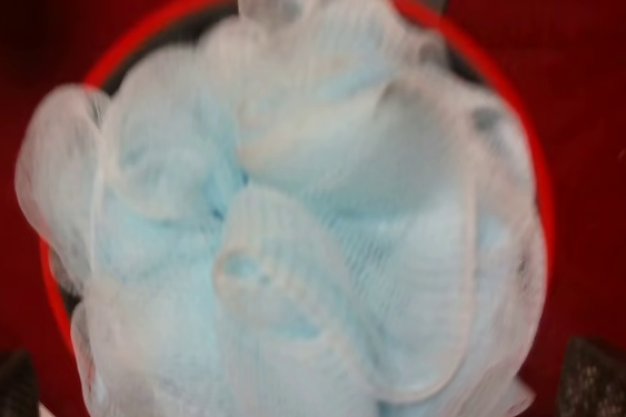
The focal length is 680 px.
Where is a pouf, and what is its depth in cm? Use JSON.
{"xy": [281, 239], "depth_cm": 14.0}
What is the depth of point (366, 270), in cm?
14.6
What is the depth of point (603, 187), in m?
0.25
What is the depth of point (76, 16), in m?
0.26
